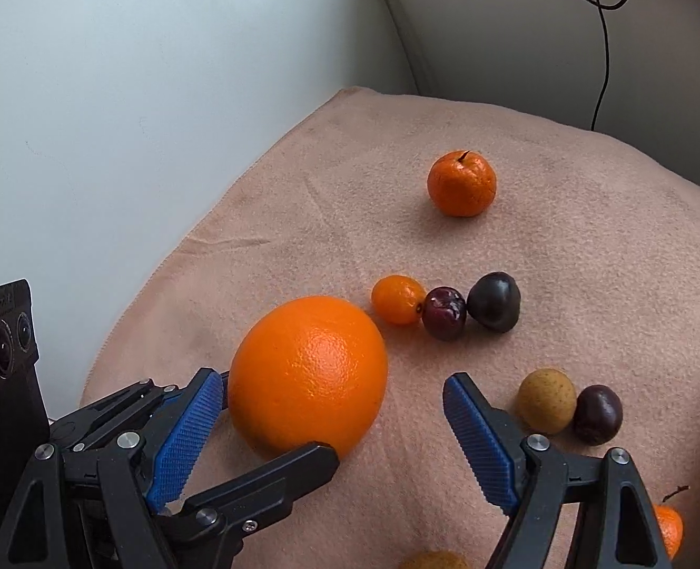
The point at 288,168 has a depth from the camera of 27.0 cm.
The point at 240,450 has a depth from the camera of 15.2 cm.
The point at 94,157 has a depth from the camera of 17.2 cm.
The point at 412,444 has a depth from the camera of 12.9 cm.
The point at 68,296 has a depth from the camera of 19.1 cm.
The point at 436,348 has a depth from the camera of 15.0 cm.
